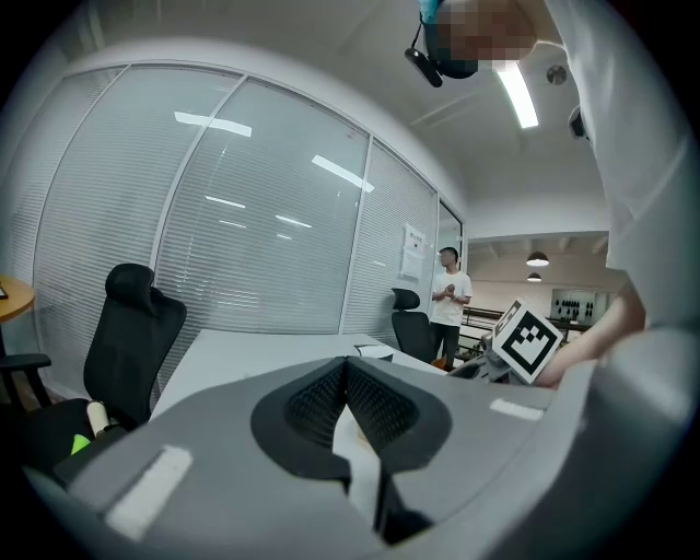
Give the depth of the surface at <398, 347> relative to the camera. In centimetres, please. Looks like 142.4 centimetres.
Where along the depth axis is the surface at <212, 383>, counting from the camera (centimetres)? It's 32.7 centimetres away.
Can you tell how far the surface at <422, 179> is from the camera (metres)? Roughly 1.585 metres from the viewpoint.
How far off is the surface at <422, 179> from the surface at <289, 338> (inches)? It's about 77.7 inches.
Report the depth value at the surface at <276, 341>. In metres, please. I'd say 0.728 metres.
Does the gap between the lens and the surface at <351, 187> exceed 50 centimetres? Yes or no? yes
